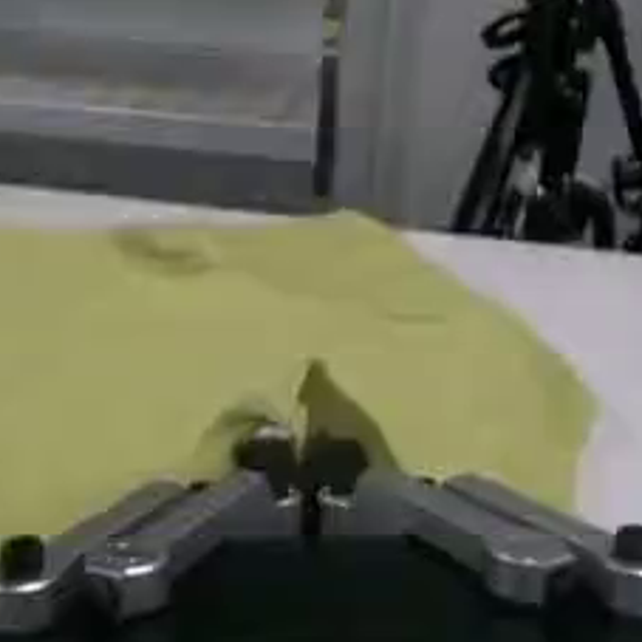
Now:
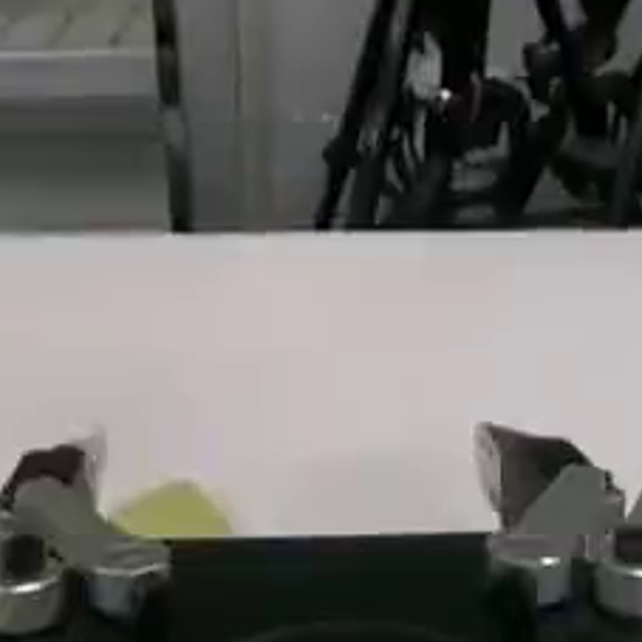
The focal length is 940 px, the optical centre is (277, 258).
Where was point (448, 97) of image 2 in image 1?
[542, 192]
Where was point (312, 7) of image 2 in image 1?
[442, 117]
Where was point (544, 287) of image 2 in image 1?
[566, 275]
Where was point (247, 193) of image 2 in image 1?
hidden
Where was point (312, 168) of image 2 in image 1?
hidden
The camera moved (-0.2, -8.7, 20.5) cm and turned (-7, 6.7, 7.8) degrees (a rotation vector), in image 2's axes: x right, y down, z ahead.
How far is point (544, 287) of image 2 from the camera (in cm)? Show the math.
Same point in image 1: (566, 275)
Lens distortion: small
Corrected for the turn = (566, 275) rotated by (7, -6.7, -7.8) degrees = (443, 130)
Disparity in y = 130 - 287 = -157 px
Pixels from centre = 130 - 258 = -128 px
Depth = (focal length · move down - pixels from centre · move ahead) / disparity = (940 · (-8.7) - (-128) · 20.5) / (-157) = (-8178 - (-2624)) / (-157) = -5554 / (-157) = 35.4 cm
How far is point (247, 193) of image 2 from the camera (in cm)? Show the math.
Same point in image 1: hidden, so can't triangulate
Depth by eye ≈ 132.7 cm
